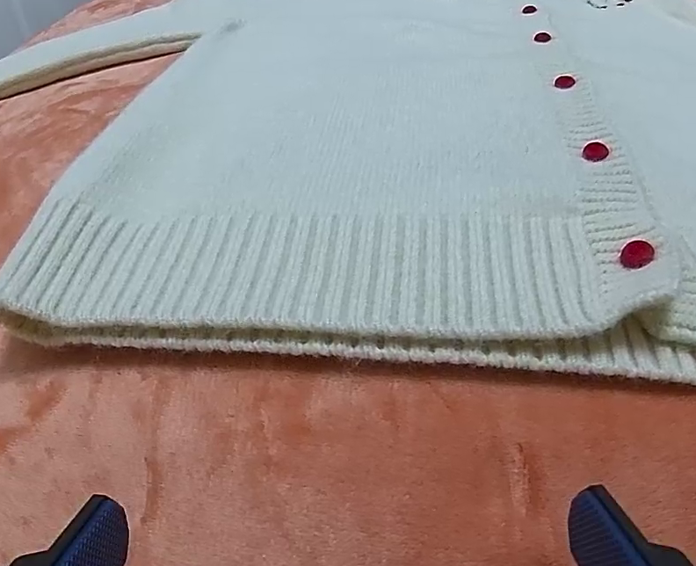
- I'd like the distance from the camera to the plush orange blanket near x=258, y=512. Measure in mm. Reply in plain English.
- It's about 139 mm away.
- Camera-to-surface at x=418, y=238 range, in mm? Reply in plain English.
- It's about 201 mm away.
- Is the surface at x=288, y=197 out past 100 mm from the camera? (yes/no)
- yes
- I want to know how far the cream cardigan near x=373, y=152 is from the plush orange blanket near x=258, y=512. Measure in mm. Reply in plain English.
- My estimate is 172 mm.
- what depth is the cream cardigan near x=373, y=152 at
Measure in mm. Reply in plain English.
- Its depth is about 252 mm.
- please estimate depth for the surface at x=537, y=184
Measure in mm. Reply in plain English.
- The depth is 225 mm.
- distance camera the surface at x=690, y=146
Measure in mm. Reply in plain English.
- I'd estimate 254 mm.
